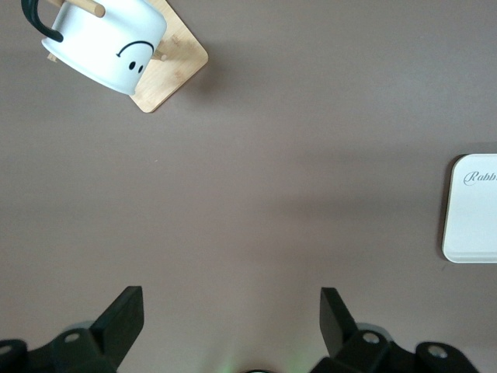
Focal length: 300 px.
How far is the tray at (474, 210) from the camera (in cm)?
61.1
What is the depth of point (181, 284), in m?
0.64
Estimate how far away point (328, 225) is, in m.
0.60
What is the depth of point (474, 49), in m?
0.53
